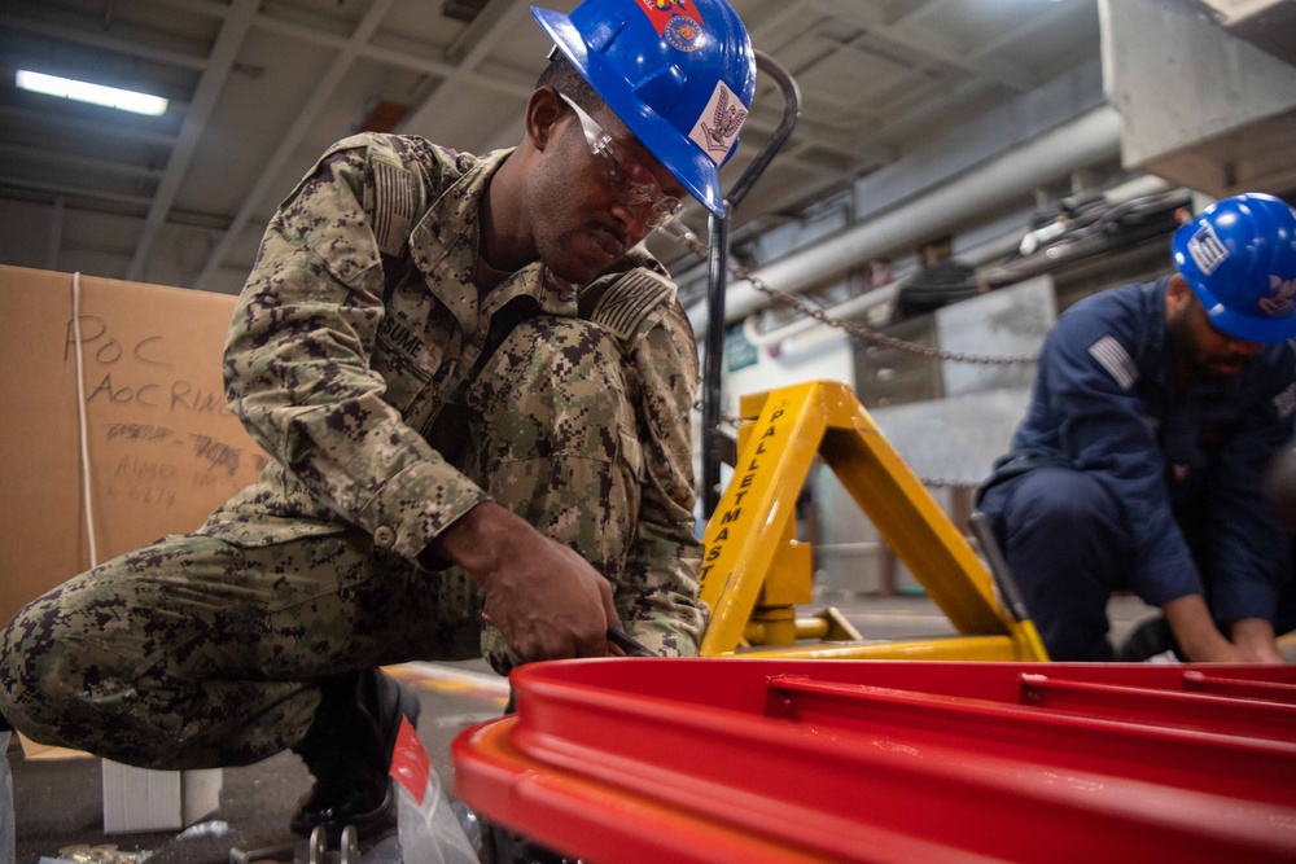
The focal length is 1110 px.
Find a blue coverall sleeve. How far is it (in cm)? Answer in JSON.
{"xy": [1117, 443], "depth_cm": 177.5}
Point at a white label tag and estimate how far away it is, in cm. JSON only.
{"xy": [719, 123], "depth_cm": 129.9}
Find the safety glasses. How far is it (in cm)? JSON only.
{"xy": [626, 172], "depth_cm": 125.8}
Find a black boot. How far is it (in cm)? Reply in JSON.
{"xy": [353, 754], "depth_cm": 133.9}
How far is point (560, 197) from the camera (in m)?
1.292
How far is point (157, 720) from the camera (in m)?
1.132
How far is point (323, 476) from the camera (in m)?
1.082
